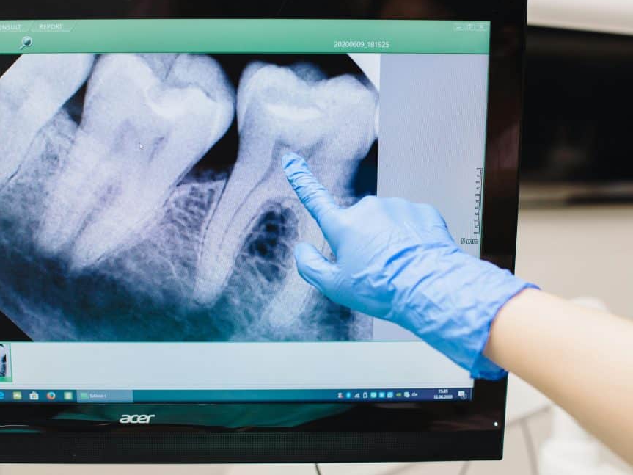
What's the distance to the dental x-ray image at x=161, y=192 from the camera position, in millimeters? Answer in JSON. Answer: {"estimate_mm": 510}
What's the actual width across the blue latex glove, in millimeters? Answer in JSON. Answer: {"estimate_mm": 82}
